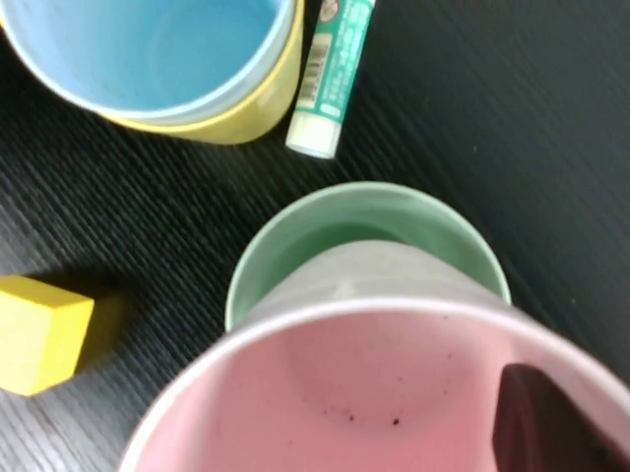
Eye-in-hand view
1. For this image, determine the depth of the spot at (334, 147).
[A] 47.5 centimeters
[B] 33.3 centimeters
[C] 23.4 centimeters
[C]
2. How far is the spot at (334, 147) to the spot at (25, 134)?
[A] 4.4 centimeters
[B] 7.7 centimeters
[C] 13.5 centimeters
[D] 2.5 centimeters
[C]
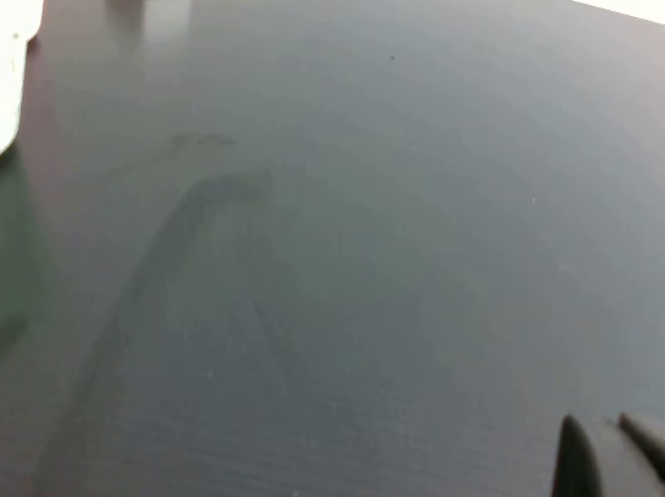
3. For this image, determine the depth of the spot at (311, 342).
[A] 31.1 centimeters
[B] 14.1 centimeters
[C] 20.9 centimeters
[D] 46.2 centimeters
[C]
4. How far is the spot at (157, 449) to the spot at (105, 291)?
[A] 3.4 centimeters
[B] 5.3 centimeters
[B]
